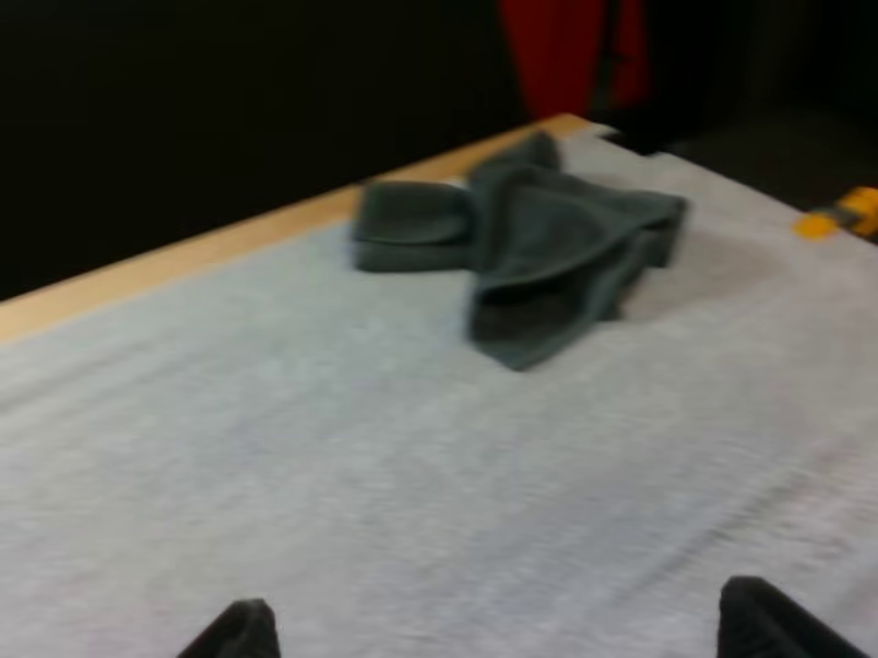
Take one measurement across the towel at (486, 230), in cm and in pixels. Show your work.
Physical size: about 20.2 cm
Endpoints: (384, 182), (625, 296)
Apparent size = sqrt((625 - 384)^2 + (296 - 182)^2) = 267 px
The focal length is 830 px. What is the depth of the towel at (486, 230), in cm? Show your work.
Depth = focal length * physical size / apparent size = 830 * 20.2 / 267 = 62.8 cm
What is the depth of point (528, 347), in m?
0.540
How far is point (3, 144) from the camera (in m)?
0.706
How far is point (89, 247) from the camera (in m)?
0.774
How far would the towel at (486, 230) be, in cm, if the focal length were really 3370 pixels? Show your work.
Depth = focal length * physical size / apparent size = 3370 * 20.2 / 267 = 255.0 cm
